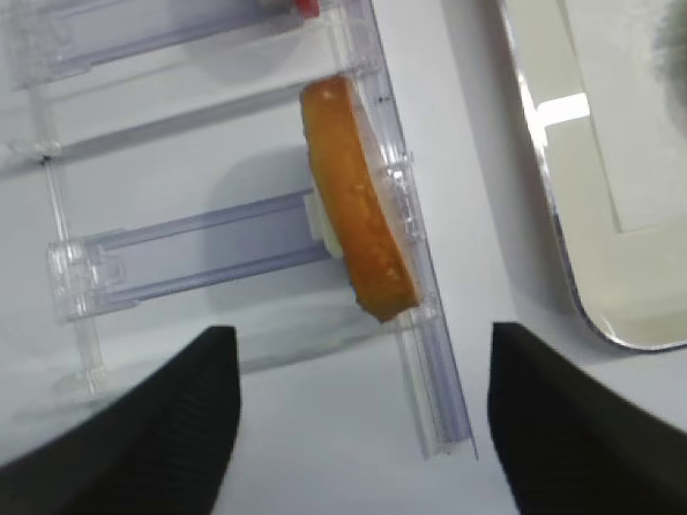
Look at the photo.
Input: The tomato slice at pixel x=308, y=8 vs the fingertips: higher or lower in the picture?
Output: Higher.
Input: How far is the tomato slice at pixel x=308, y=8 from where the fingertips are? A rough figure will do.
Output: 16 cm.
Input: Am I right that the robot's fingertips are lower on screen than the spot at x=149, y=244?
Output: Yes.
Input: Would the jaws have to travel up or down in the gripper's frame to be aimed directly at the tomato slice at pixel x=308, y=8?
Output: Up.
